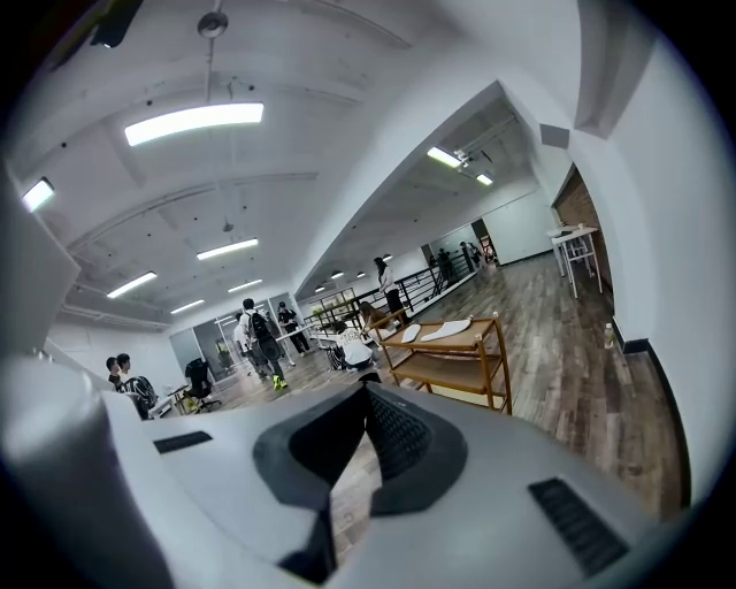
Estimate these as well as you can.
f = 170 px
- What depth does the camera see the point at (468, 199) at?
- roughly 486 cm
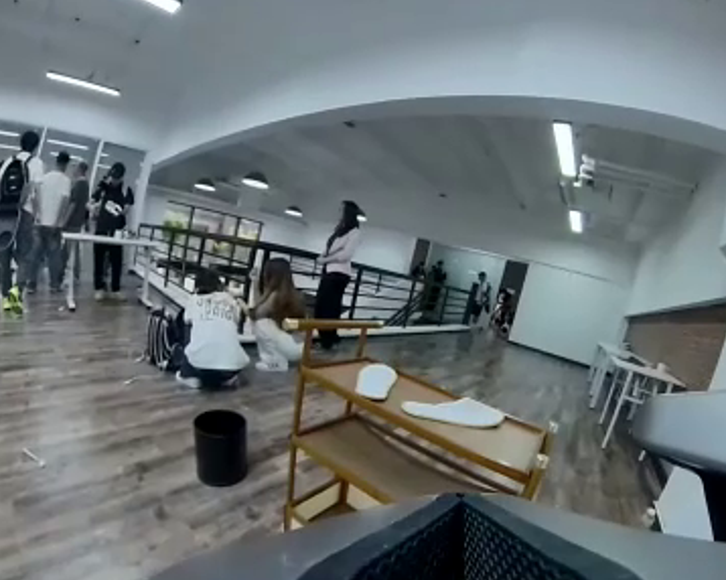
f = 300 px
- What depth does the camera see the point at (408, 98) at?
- roughly 194 cm
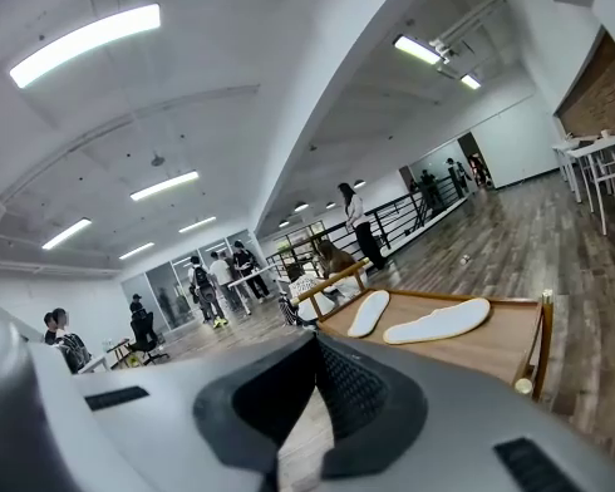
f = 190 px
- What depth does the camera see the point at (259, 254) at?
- roughly 545 cm
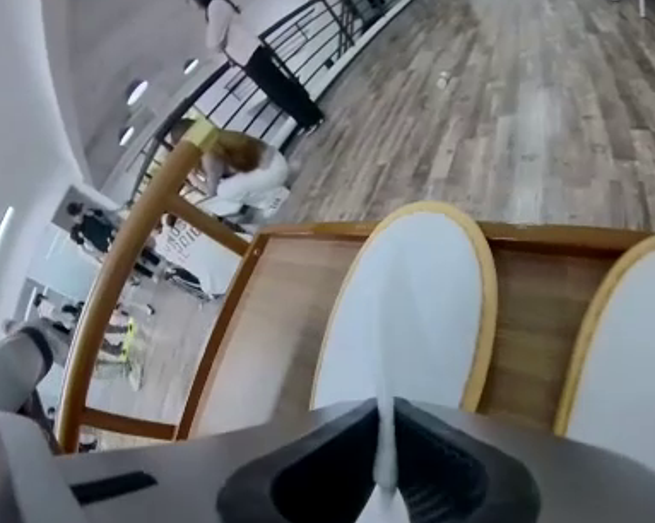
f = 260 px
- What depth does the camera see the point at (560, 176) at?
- roughly 69 cm
